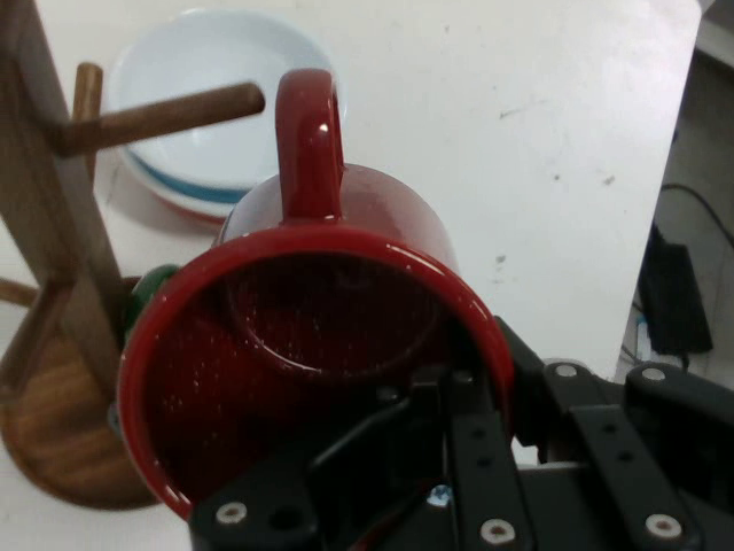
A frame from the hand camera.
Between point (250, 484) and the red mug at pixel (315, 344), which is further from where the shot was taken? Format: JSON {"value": "red mug at pixel (315, 344)"}
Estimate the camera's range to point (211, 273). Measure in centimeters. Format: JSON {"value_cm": 14.8}
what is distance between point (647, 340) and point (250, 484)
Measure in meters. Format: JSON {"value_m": 1.123}
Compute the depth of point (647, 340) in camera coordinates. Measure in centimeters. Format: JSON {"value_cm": 113.3}
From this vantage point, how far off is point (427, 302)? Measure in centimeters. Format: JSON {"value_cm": 22.0}
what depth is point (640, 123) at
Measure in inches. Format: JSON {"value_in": 24.3}
